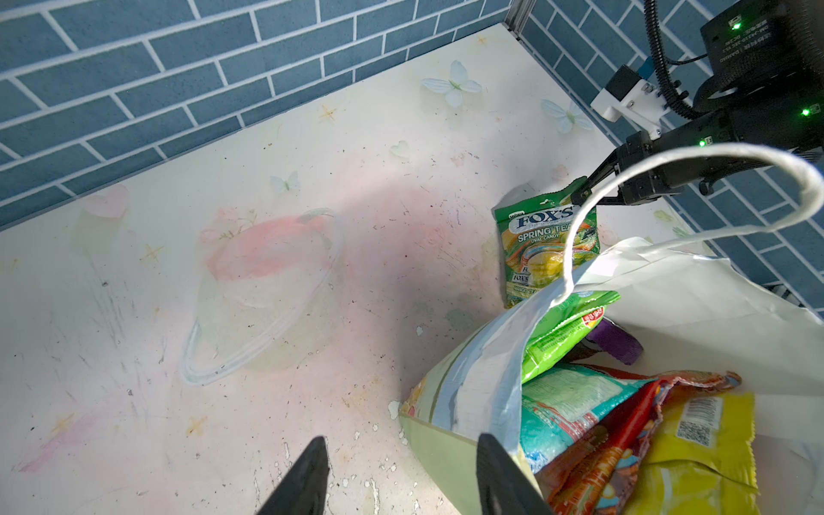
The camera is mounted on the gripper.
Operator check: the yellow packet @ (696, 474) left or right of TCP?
right
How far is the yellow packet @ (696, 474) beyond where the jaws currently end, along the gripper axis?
~47 millimetres
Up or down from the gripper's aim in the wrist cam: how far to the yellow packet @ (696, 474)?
down by 98 millimetres
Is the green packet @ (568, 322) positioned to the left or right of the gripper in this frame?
right
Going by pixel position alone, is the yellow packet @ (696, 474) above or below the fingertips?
below
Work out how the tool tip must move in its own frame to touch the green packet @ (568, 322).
right by 137 millimetres, down by 52 millimetres, forward by 134 millimetres
